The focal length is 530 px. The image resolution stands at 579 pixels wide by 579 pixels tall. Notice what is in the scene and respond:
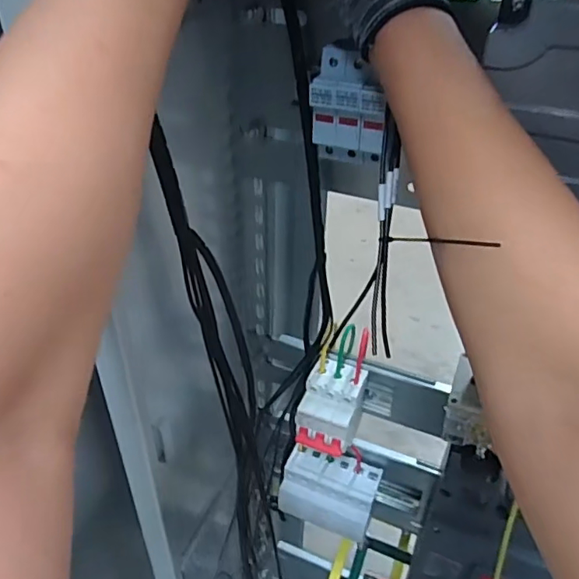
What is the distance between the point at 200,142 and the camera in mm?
470

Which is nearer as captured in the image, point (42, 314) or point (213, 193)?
point (42, 314)

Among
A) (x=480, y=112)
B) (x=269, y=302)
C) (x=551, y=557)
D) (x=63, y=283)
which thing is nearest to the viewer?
(x=63, y=283)

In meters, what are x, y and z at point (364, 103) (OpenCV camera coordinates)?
(0.048, -0.120, 0.343)

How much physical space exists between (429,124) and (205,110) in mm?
243

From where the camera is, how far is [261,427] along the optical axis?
2.225 feet

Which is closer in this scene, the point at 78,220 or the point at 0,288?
the point at 0,288

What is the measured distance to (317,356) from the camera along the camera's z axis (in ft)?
1.820

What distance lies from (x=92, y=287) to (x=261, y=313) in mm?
397

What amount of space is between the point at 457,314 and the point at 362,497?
0.401 m

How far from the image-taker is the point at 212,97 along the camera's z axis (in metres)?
0.453

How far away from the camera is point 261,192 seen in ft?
1.625

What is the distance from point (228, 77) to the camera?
446 millimetres

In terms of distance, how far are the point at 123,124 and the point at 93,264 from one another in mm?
55

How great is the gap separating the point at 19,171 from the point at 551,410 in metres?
0.221

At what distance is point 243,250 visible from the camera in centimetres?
55.2

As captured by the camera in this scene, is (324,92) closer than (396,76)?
No

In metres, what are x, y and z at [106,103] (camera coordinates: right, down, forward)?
(-0.067, -0.068, 0.195)

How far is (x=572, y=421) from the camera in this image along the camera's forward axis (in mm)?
218

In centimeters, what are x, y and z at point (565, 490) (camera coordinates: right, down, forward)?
(11.1, 8.1, 21.3)

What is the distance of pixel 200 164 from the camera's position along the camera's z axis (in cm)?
48.6

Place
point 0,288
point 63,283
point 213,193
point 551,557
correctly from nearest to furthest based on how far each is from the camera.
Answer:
point 0,288 < point 63,283 < point 551,557 < point 213,193

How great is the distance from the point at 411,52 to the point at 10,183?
211 millimetres
